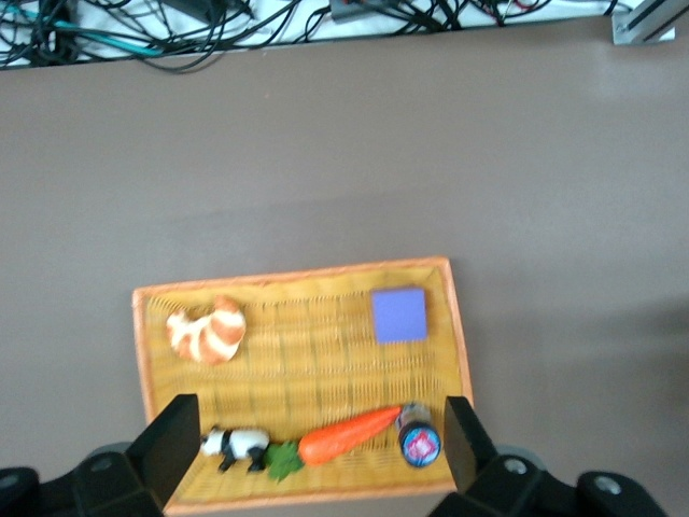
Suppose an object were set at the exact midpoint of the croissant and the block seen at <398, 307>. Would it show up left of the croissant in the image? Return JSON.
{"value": "no"}
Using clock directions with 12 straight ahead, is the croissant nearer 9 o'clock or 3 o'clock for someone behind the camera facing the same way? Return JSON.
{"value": "9 o'clock"}
